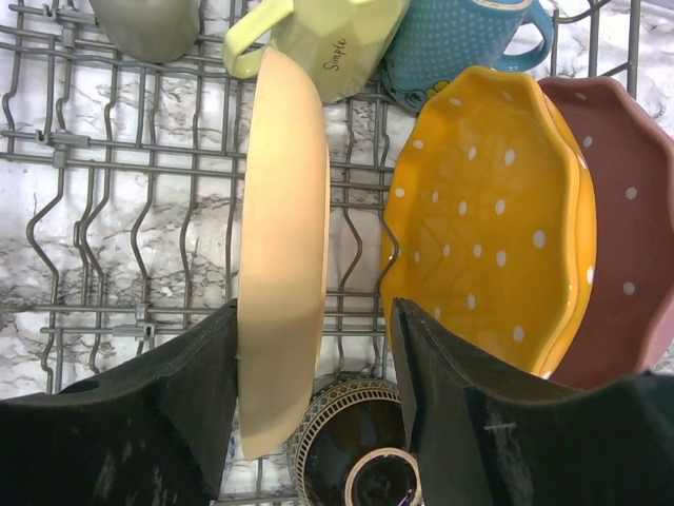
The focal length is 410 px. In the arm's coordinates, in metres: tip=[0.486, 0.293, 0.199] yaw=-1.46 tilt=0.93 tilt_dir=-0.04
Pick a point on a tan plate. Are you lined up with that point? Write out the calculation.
Tan plate: pixel (284, 232)
Going straight down, the gripper lands at: (289, 293)
Error right in the image ≈ -0.015 m
Error up in the image ≈ 0.025 m
Image right, in the arm's axes = (cos(yaw), sin(yaw)) = (cos(-1.46), sin(-1.46)) = (0.111, -0.994)
Image up, in the arm's axes = (-sin(yaw), cos(yaw)) = (0.994, 0.111)
Move = error right · image right + error up · image up = -0.015 · (0.111, -0.994) + 0.025 · (0.994, 0.111) = (0.023, 0.018) m
Goal = tip + move = (0.486, 0.293) + (0.023, 0.018) = (0.509, 0.311) m
Distance to move = √(0.023² + 0.018²) = 0.029 m
Lined up (within 0.02 m)? 0.029 ≥ 0.02, so no
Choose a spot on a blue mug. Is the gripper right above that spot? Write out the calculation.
Blue mug: pixel (445, 37)
Going straight down, the gripper lands at: (289, 293)
Error right in the image ≈ 0.089 m
Error up in the image ≈ 0.156 m
Image right, in the arm's axes = (cos(yaw), sin(yaw)) = (cos(-1.46), sin(-1.46)) = (0.111, -0.994)
Image up, in the arm's axes = (-sin(yaw), cos(yaw)) = (0.994, 0.111)
Move = error right · image right + error up · image up = 0.089 · (0.111, -0.994) + 0.156 · (0.994, 0.111) = (0.165, -0.071) m
Goal = tip + move = (0.486, 0.293) + (0.165, -0.071) = (0.651, 0.222) m
Distance to move = √(0.165² + (-0.071)²) = 0.180 m
Lined up (within 0.02 m)? 0.180 ≥ 0.02, so no
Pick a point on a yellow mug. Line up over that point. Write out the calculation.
Yellow mug: pixel (338, 39)
Going straight down, the gripper lands at: (289, 293)
Error right in the image ≈ 0.021 m
Error up in the image ≈ 0.148 m
Image right, in the arm's axes = (cos(yaw), sin(yaw)) = (cos(-1.46), sin(-1.46)) = (0.111, -0.994)
Image up, in the arm's axes = (-sin(yaw), cos(yaw)) = (0.994, 0.111)
Move = error right · image right + error up · image up = 0.021 · (0.111, -0.994) + 0.148 · (0.994, 0.111) = (0.149, -0.004) m
Goal = tip + move = (0.486, 0.293) + (0.149, -0.004) = (0.635, 0.289) m
Distance to move = √(0.149² + (-0.004)²) = 0.149 m
Already lined up (within 0.02 m)? 0.149 ≥ 0.02, so no
